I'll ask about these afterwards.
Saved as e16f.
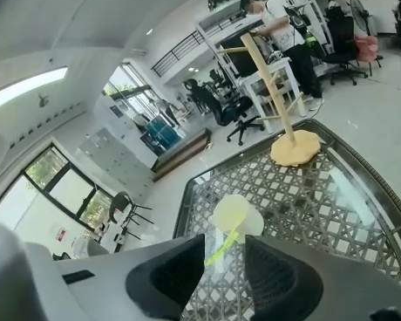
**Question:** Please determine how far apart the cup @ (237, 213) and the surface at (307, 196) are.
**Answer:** 17.1 cm

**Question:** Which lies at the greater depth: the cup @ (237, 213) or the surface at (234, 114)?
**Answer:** the surface at (234, 114)

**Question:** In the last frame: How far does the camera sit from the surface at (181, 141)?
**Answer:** 339.9 cm

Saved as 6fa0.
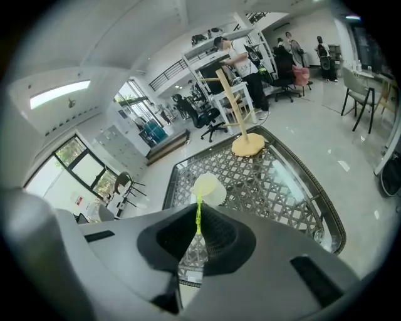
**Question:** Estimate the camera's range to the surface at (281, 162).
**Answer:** 28.6 cm

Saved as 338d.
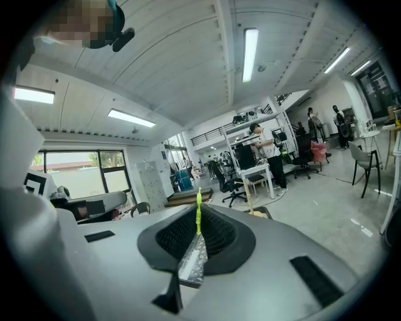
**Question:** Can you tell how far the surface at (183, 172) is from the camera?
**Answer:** 428.6 cm

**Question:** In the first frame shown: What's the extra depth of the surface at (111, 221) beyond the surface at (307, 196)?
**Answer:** 160.6 cm

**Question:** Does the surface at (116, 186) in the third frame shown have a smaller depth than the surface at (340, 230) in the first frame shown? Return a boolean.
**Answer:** false

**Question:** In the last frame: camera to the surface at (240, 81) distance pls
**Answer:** 191.1 cm

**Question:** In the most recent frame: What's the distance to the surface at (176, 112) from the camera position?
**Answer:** 257.6 cm

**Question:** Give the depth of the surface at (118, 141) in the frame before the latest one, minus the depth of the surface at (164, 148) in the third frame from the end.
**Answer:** -203.1 cm

